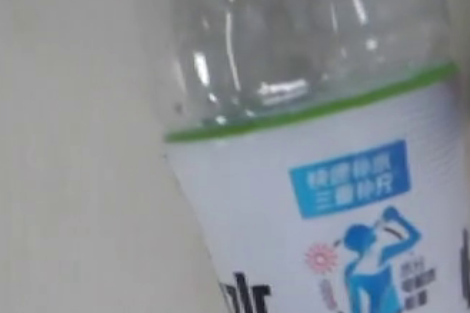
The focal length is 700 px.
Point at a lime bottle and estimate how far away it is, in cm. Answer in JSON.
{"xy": [306, 85], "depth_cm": 20.4}
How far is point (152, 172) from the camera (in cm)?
20.2
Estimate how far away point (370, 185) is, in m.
0.148
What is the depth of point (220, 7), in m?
0.198
